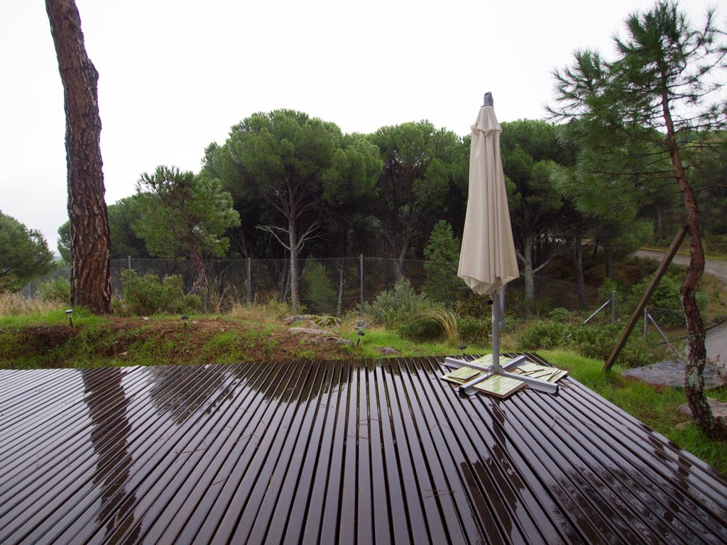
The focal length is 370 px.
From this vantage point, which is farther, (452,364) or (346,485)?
(452,364)

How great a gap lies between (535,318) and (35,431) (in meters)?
8.58

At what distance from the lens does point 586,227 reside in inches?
428

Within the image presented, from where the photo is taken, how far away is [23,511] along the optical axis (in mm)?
1148

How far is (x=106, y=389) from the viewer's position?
230 centimetres

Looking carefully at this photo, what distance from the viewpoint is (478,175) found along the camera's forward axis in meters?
2.12

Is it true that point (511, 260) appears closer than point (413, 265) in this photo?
Yes

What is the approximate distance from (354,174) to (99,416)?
944 cm

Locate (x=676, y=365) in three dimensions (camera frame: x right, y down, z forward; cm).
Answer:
(301, 90, 360)

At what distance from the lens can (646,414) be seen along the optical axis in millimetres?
2826

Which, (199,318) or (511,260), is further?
(199,318)

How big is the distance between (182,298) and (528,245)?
9121mm

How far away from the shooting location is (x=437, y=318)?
209 inches

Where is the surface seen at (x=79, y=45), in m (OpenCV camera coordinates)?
(-3.65, -2.92, 4.81)

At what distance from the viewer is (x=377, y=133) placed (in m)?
12.0

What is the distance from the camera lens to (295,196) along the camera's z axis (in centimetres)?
1102

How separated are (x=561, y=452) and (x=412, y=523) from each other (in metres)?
0.73

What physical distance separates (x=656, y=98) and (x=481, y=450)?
2835 millimetres

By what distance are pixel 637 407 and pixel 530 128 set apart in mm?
9615

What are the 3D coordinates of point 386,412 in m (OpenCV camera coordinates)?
(0.11, 0.67, 1.80)

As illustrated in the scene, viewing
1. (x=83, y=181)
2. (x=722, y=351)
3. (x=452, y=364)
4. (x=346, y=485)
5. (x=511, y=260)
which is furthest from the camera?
(x=722, y=351)

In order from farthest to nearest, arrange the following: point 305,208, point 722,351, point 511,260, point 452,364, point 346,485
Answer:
point 305,208
point 722,351
point 452,364
point 511,260
point 346,485

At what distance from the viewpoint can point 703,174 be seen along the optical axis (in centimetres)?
269
